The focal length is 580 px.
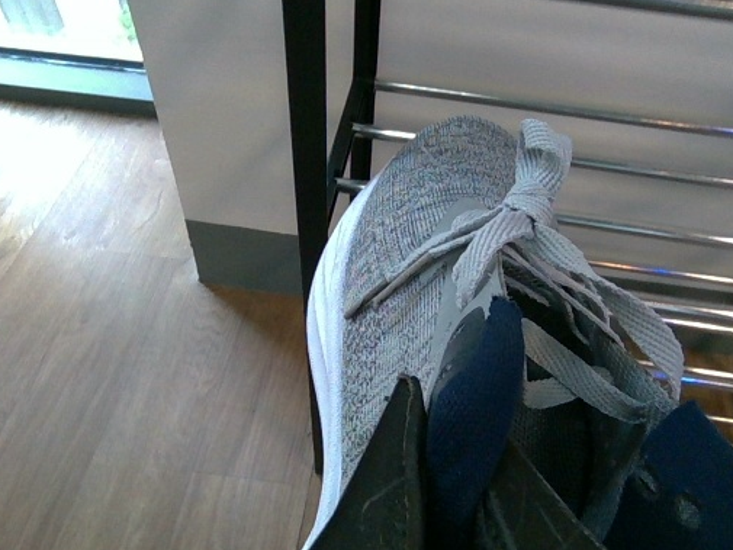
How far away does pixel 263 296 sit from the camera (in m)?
0.756

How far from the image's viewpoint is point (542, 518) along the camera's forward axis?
65mm

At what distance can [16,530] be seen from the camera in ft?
1.853

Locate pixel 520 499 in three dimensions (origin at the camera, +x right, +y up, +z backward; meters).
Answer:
(0.018, -0.026, -0.067)

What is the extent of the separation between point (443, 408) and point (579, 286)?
7.3 centimetres

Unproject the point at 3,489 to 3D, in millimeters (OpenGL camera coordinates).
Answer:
(-367, -217, -587)

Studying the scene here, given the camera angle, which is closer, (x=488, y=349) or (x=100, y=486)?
(x=488, y=349)

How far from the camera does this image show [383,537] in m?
0.062

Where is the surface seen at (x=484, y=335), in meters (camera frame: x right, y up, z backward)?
(0.016, -0.008, -0.079)

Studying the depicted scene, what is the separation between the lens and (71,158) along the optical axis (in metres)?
0.928

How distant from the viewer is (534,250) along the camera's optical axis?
0.138 m

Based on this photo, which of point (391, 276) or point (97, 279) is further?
point (97, 279)

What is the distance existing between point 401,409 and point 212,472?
581mm

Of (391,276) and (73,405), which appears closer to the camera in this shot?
(391,276)

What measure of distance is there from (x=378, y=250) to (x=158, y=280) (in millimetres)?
683

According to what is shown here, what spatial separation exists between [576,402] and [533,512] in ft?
0.238

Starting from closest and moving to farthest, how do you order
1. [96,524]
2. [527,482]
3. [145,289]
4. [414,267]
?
[527,482]
[414,267]
[96,524]
[145,289]

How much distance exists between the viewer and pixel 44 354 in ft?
2.254

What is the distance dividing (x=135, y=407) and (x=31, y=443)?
0.356 feet

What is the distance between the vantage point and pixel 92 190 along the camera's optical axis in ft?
2.896

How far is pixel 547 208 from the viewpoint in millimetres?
146

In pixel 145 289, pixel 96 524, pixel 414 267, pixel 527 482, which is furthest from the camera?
pixel 145 289
